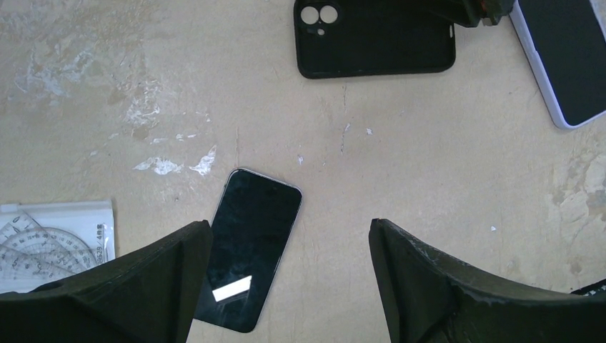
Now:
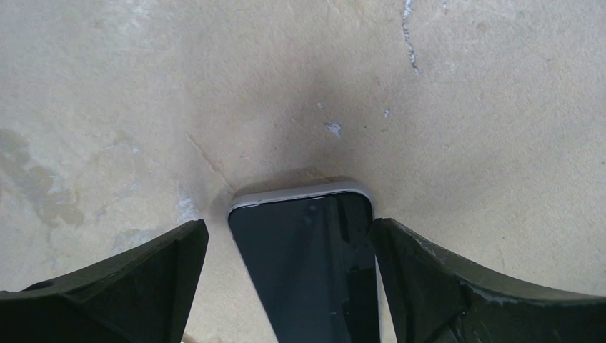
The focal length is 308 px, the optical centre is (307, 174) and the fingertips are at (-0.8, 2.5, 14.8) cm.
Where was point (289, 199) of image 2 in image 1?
[266, 178]
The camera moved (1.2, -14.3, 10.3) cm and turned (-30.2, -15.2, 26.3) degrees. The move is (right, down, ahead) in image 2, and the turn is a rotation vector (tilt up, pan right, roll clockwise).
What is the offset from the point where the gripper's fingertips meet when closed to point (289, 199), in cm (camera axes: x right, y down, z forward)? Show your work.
In image 1: (266, 178)
Lens distortion: small
With the camera's turn undone = (266, 178) rotated by (30.2, 15.2, -26.3) degrees = (313, 7)
Parallax in y = 7 - 199 = -192 px
Pixels from centre = 7 - 174 = -167 px
Depth = (focal length × move down - pixels from centre × move ahead) / parallax = (308 × (-14.3) - (-167) × 10.3) / (-192) = (-4404.4 - (-1720.1)) / (-192) = -2684.3 / (-192) = 14.0 cm
Right of the camera = (x - centre x) × depth / focal length = (289 - 307) × 14.0 / 308 = -0.8 cm
Down from the camera = (y - centre y) × depth / focal length = (199 - 174) × 14.0 / 308 = 1.1 cm
From the fingertips = (right, down, depth) - fingertips = (-0.8, 1.1, 14.0) - (-0.8, 2.5, 14.8) = (0.0, -1.4, -0.8) cm
Between the fingers? maybe
